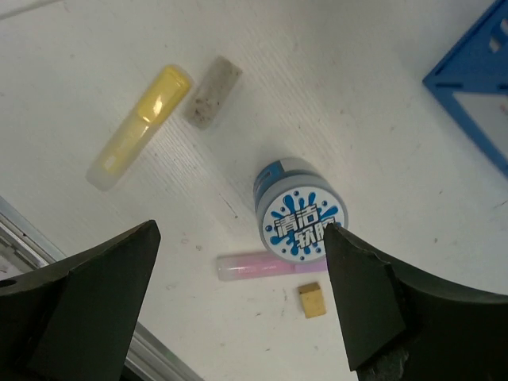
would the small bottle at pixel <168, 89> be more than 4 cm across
nope
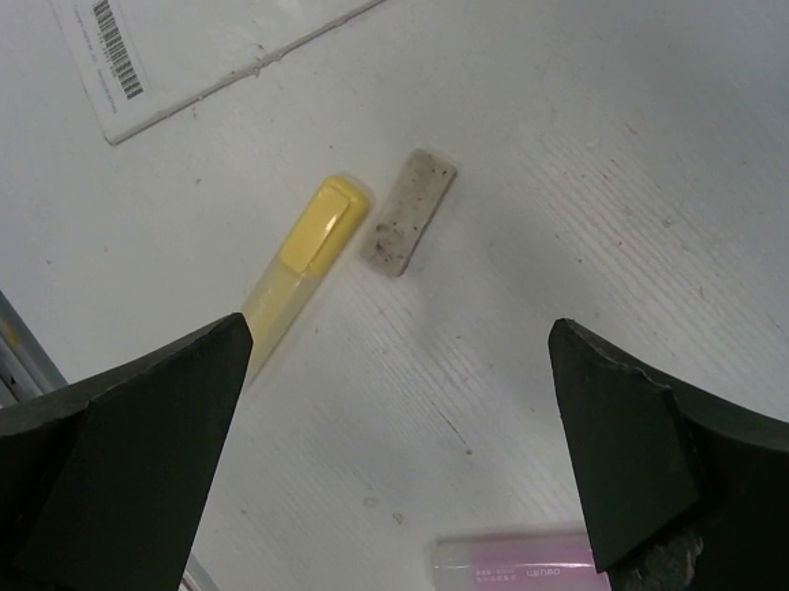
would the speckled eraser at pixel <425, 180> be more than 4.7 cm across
nope
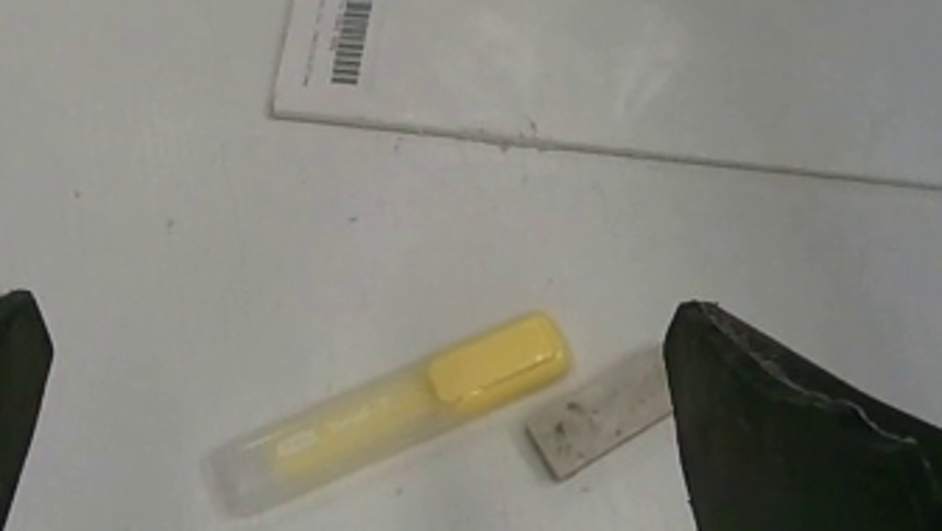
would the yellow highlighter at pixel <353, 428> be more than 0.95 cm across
yep
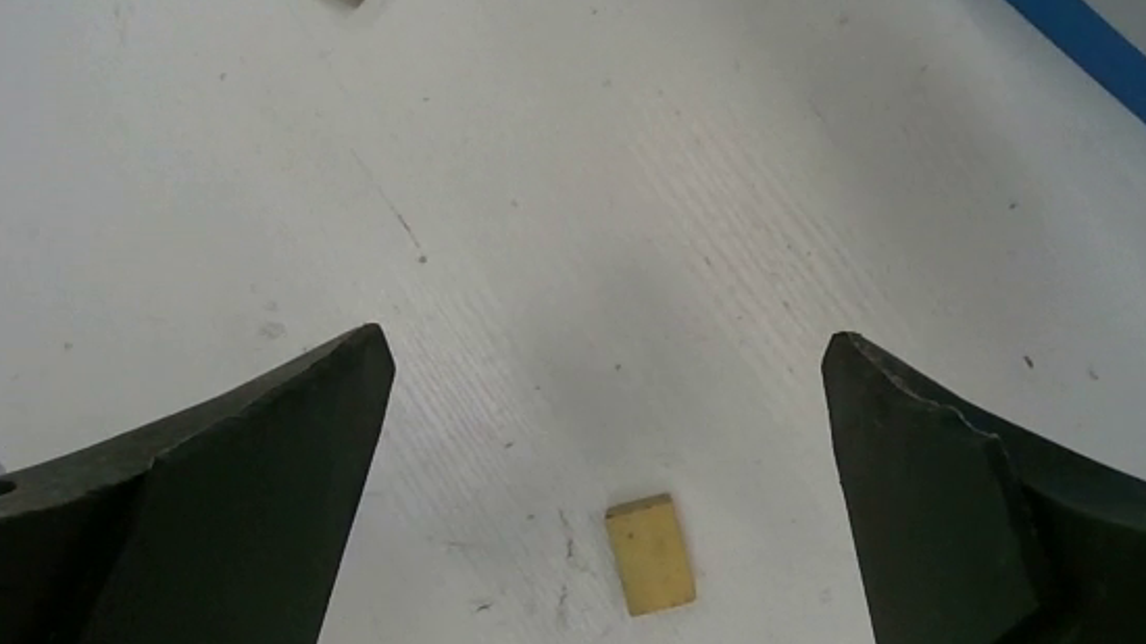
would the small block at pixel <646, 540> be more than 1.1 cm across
yep
